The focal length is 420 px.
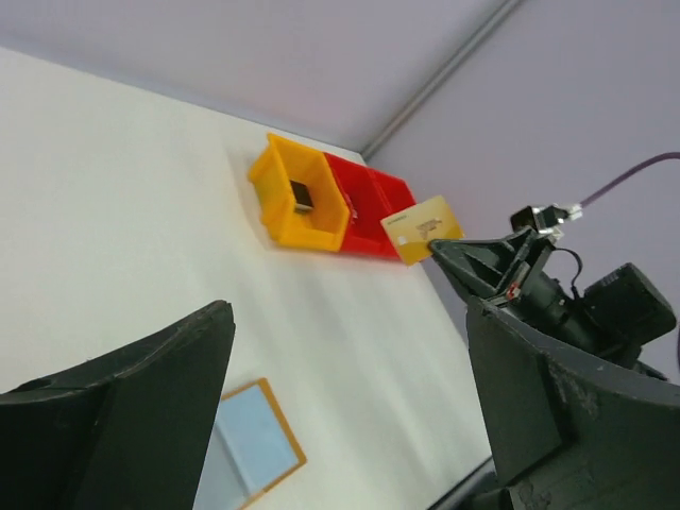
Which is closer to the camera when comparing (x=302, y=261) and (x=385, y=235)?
(x=302, y=261)

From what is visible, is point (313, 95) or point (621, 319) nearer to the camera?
point (621, 319)

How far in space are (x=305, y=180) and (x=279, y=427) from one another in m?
0.434

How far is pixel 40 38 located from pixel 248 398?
1.794ft

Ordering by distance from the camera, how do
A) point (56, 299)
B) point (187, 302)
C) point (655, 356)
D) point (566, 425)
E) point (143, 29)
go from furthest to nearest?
1. point (655, 356)
2. point (143, 29)
3. point (187, 302)
4. point (56, 299)
5. point (566, 425)

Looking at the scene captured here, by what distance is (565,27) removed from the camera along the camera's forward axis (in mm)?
771

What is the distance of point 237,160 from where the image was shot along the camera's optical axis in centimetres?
69.0

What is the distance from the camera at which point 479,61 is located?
88.2 centimetres

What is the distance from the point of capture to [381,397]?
0.593m

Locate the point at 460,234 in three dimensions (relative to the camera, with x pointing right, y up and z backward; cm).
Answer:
(12.1, 2.3, -43.7)

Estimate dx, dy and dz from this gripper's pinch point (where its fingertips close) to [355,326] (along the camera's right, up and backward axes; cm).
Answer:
(1.4, -9.1, -49.4)

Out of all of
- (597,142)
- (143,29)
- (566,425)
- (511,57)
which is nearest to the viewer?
(566,425)

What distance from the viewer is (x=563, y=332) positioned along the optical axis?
417 millimetres

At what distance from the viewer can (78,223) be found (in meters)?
0.444

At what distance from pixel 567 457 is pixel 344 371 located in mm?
514

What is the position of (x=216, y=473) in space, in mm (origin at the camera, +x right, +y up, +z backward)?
(-120, -202, -382)

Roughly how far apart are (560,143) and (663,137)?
157 millimetres

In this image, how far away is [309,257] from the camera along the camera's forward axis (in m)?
0.668

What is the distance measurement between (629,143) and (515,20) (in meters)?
0.342

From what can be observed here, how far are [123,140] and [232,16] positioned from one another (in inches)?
10.35

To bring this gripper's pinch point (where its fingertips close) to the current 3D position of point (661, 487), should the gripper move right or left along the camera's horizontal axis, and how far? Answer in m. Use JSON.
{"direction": "right", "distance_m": 0.044}

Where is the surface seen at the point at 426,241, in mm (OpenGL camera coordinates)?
(83, 14, -427)

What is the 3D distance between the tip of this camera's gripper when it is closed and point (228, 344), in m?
0.043

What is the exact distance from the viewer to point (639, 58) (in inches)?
27.41

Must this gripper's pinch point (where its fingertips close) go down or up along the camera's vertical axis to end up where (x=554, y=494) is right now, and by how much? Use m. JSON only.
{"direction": "down", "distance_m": 0.030}

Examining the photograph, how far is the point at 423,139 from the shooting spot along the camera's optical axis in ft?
3.203

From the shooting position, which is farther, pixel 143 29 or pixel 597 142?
pixel 597 142
